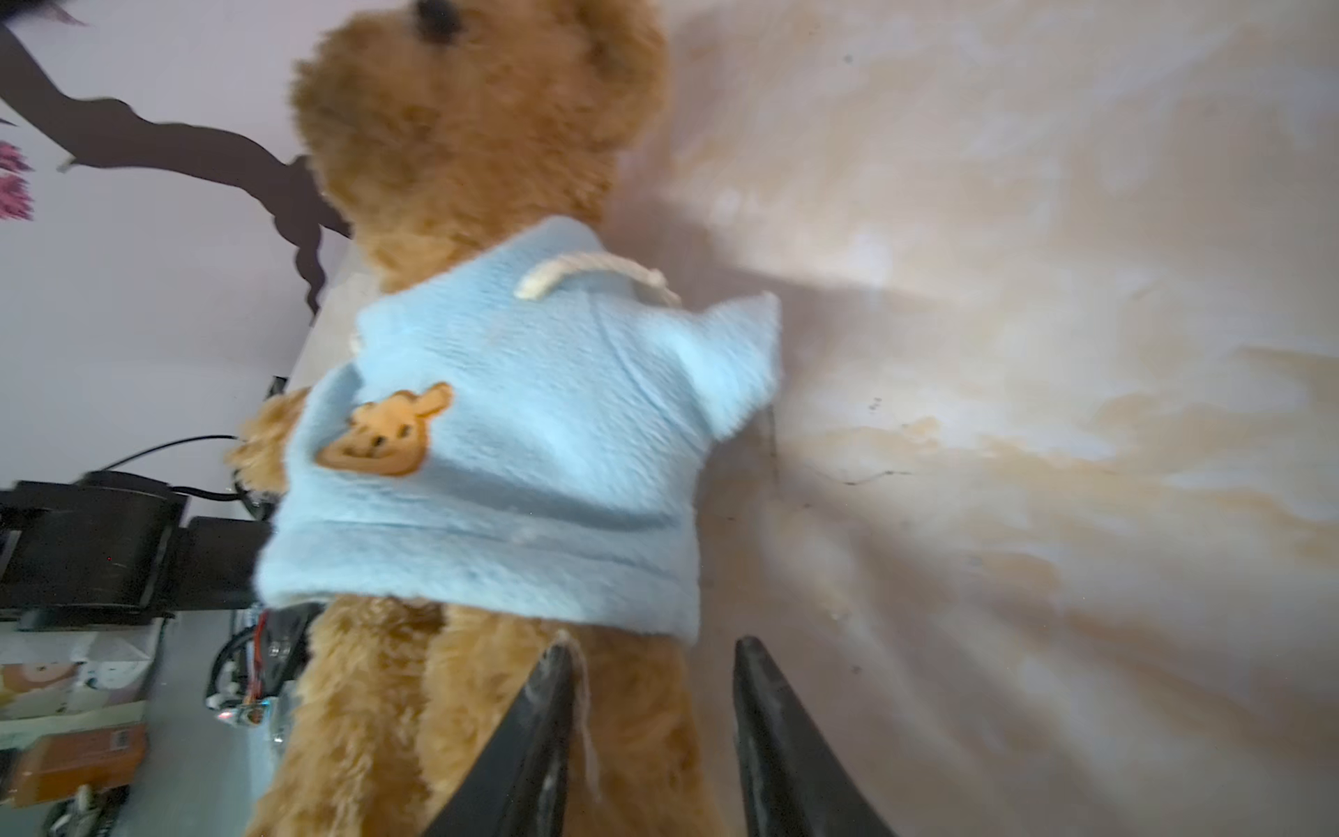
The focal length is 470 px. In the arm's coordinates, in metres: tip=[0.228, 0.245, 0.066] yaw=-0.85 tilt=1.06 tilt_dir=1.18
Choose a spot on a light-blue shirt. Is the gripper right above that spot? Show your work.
Light-blue shirt: at (537, 518)
Where the gripper would land: (667, 661)
Gap right in the picture ~ -0.017 m
Gap up in the picture ~ 0.027 m
Picture right, in the arm's axes = (cos(yaw), sin(yaw)) = (cos(-0.85), sin(-0.85)) = (0.660, -0.751)
Picture up, in the arm's axes = (-sin(yaw), cos(yaw)) = (0.751, 0.660)
Move = gap right * picture right + gap up * picture up = -0.017 * (0.660, -0.751) + 0.027 * (0.751, 0.660) = (0.009, 0.031) m
Goal = tip + move = (0.228, 0.245) + (0.009, 0.031) = (0.237, 0.276) m
Length of the move = sqrt(0.009**2 + 0.031**2) = 0.032 m
Lined up (within 0.02 m)? 0.032 >= 0.02, so no
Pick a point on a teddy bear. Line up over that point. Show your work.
Teddy bear: at (485, 463)
Where the gripper would land: (667, 661)
Gap right in the picture ~ -0.029 m
Gap up in the picture ~ 0.039 m
Picture right, in the arm's axes = (cos(yaw), sin(yaw)) = (cos(-0.85), sin(-0.85)) = (0.660, -0.751)
Picture up, in the arm's axes = (-sin(yaw), cos(yaw)) = (0.751, 0.660)
Move = gap right * picture right + gap up * picture up = -0.029 * (0.660, -0.751) + 0.039 * (0.751, 0.660) = (0.010, 0.048) m
Goal = tip + move = (0.228, 0.245) + (0.010, 0.048) = (0.238, 0.293) m
Length of the move = sqrt(0.010**2 + 0.048**2) = 0.049 m
Lined up to begin with (within 0.02 m)? 0.049 >= 0.02, so no
